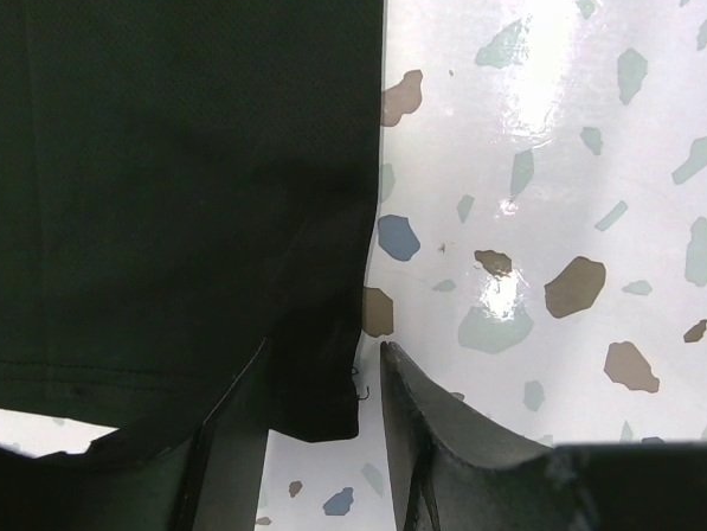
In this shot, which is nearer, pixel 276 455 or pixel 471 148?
pixel 471 148

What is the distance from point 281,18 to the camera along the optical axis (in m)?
0.133

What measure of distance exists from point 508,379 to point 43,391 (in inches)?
6.75

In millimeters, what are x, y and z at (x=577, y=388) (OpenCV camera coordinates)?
(75, 41, 153)

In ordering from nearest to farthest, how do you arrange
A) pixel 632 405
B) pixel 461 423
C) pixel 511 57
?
pixel 461 423
pixel 511 57
pixel 632 405

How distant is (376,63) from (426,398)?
95 mm

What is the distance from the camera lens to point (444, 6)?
0.423ft

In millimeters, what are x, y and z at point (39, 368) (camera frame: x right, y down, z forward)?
(-118, 38, 170)

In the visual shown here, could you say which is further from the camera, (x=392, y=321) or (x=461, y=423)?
(x=392, y=321)

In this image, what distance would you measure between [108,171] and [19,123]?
32 mm

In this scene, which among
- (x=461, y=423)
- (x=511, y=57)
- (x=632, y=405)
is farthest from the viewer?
(x=632, y=405)

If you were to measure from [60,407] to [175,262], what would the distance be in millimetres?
78

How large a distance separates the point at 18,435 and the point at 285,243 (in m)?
0.139

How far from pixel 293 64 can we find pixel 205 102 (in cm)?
3.0

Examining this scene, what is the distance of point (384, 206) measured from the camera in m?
0.145

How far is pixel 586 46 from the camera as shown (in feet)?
0.420

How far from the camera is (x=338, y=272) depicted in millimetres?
150

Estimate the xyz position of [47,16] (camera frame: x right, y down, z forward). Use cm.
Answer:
(-9.3, -7.6, 13.9)

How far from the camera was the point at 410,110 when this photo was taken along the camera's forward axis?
0.449 ft

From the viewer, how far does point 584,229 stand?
140mm

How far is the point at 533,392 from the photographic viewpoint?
155 mm

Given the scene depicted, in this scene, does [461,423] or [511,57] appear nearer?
[461,423]

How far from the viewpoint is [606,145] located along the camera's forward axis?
0.439 feet
